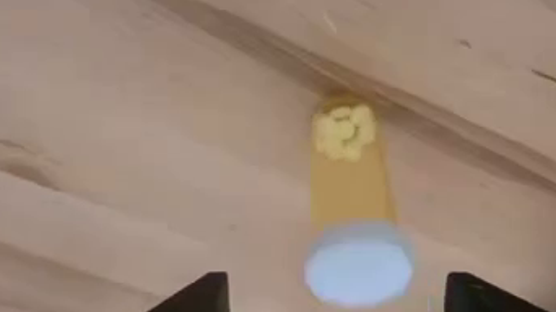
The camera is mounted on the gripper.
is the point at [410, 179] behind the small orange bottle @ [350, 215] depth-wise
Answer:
Yes.
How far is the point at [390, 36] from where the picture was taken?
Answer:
0.154 meters.
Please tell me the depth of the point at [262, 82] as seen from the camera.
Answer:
0.166 meters.
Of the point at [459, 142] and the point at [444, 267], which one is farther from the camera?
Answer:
The point at [444, 267].
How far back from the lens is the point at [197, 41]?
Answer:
0.158 meters.
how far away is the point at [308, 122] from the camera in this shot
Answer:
0.174 meters.
